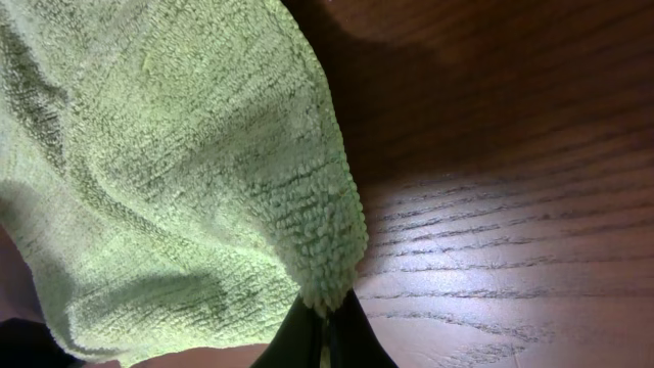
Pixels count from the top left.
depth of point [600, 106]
approx. 8.4 centimeters
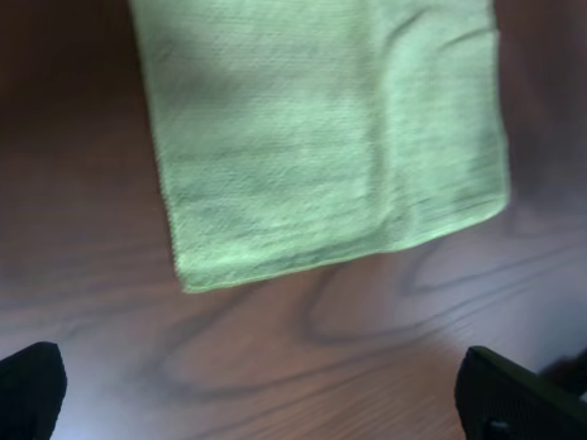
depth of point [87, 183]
approx. 18.4 centimeters
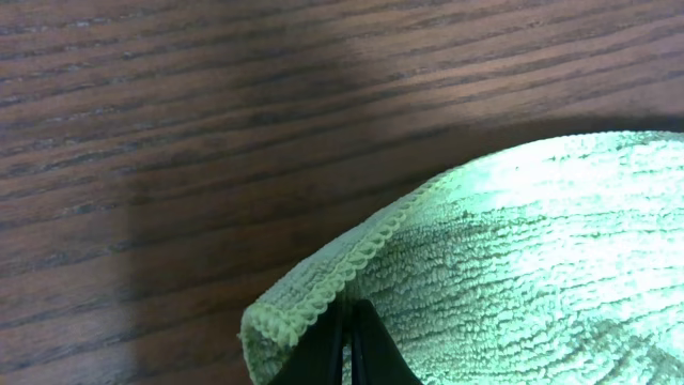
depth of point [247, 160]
approx. 9.5 centimeters
